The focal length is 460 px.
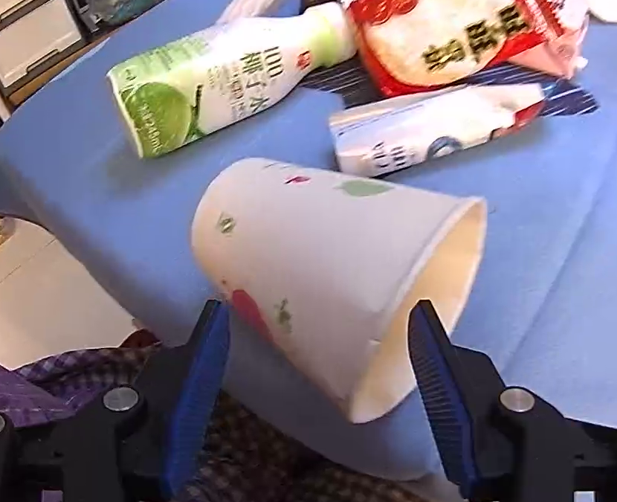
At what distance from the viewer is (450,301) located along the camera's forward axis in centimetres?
16.2

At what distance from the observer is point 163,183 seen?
0.823 ft

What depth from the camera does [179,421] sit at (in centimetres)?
8.0

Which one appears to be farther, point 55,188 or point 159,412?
point 55,188

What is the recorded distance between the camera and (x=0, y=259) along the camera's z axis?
4.302ft

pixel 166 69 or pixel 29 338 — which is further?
pixel 29 338

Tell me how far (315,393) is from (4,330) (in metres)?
1.353

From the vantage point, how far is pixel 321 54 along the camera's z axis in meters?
0.265

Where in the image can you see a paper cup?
[321, 249]

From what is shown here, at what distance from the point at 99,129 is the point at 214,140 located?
0.105 metres

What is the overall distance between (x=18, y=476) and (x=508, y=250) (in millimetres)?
190

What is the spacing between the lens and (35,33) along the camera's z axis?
1.149 metres

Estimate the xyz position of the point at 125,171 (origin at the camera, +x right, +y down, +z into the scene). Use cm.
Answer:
(-11.4, -4.7, 26.5)

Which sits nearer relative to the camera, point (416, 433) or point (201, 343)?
point (201, 343)

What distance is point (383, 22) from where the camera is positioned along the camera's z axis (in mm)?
224

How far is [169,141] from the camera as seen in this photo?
0.249 metres

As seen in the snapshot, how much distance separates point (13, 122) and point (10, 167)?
0.072 metres

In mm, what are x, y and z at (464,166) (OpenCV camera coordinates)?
(79, -42, 218)
